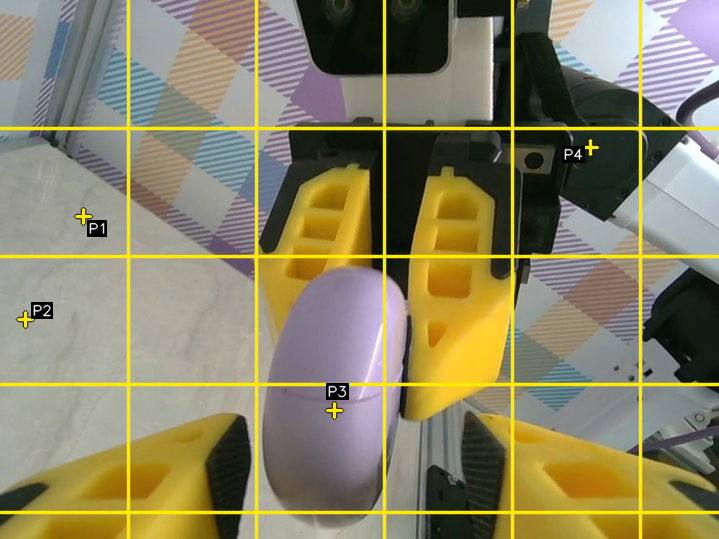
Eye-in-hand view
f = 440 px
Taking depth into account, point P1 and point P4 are 0.612 m apart.
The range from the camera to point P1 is 0.590 m.
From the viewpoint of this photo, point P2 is 0.434 m away.
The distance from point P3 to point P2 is 0.491 m.
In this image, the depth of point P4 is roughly 0.202 m.
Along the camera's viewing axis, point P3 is 0.065 m out.
